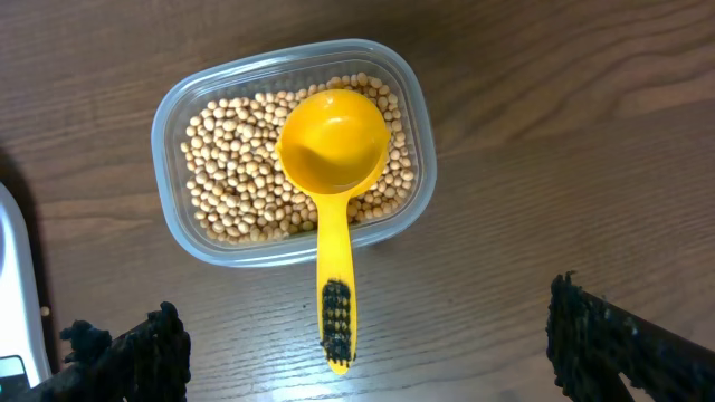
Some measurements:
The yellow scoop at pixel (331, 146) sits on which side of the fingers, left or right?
left
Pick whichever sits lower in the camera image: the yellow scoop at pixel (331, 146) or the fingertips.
the fingertips
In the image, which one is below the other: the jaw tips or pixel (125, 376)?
pixel (125, 376)
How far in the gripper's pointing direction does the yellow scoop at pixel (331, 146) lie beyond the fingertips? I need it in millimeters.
144
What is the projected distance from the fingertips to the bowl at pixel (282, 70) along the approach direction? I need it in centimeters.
15.7
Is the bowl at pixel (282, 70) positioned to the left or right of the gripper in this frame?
left
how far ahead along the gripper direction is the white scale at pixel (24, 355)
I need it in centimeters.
12.0
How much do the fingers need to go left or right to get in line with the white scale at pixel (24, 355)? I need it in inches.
left 9.6
